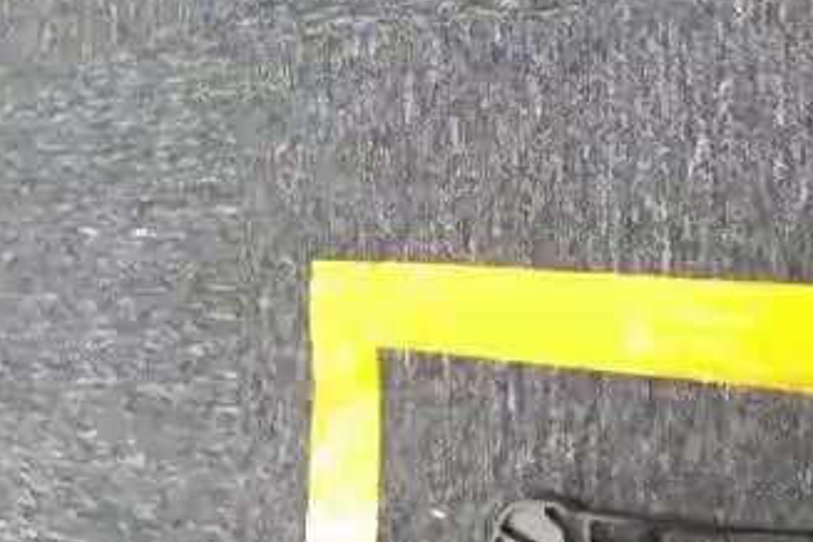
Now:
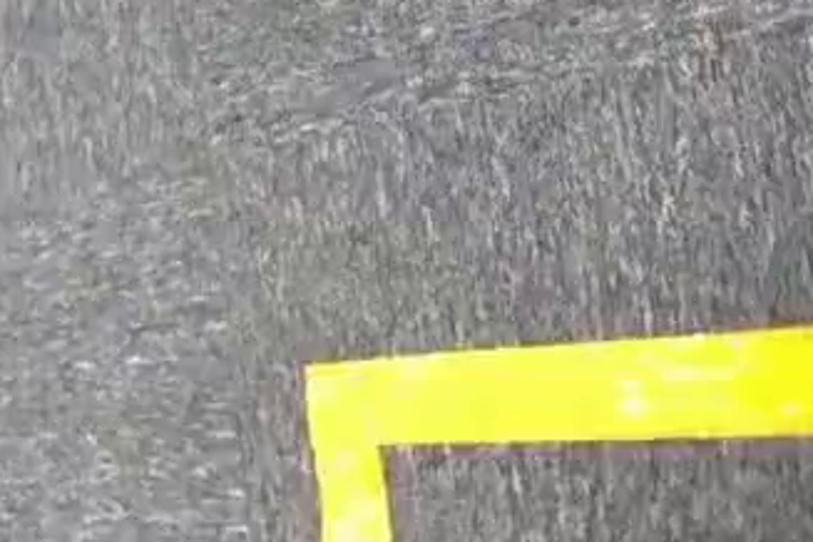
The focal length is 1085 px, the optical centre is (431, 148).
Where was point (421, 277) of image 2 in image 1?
[440, 187]
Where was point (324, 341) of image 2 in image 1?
[334, 238]
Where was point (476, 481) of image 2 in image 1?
[471, 394]
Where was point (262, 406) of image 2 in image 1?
[264, 294]
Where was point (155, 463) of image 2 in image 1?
[152, 336]
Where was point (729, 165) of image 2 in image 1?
[771, 114]
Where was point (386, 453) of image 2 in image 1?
[384, 356]
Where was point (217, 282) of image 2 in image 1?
[231, 165]
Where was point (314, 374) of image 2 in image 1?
[320, 269]
